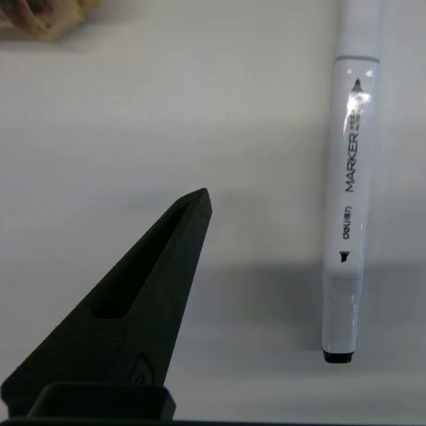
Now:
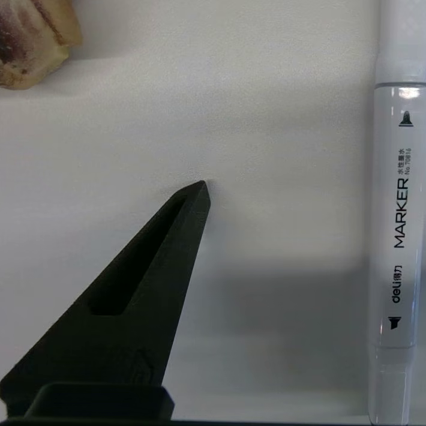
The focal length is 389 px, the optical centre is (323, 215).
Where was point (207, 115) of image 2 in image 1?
[196, 77]
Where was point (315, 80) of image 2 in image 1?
[287, 54]
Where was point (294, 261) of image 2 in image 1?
[263, 205]
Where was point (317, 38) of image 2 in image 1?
[290, 21]
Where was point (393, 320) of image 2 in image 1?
[342, 254]
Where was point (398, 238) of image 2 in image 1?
[348, 183]
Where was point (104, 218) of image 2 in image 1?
[101, 160]
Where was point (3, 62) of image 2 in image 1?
[34, 14]
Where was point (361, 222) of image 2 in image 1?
[320, 174]
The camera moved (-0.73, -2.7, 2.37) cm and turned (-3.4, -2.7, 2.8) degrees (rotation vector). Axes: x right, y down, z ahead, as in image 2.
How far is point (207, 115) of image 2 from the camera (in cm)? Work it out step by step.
Same point in image 1: (196, 77)
Lens distortion: small
Without the rotation = (196, 77) rotated by (3.4, 2.7, -2.8) degrees = (206, 59)
Parallax in y = 59 - 115 = -56 px
Pixels from centre = 59 - 215 = -156 px
Depth = (focal length × move down - pixels from centre × move ahead) / parallax = (389 × (-2.7) - (-156) × 2.37) / (-56) = (-1050.3 - (-369.72)) / (-56) = -680.58 / (-56) = 12.2 cm
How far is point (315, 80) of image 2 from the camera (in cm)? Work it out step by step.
Same point in image 1: (287, 54)
Lens distortion: small
Without the rotation = (287, 54) rotated by (3.4, 2.7, -2.8) degrees = (296, 28)
Parallax in y = 28 - 80 = -52 px
Pixels from centre = 28 - 215 = -187 px
Depth = (focal length × move down - pixels from centre × move ahead) / parallax = (389 × (-2.7) - (-187) × 2.37) / (-52) = (-1050.3 - (-443.19)) / (-52) = -607.11 / (-52) = 11.7 cm
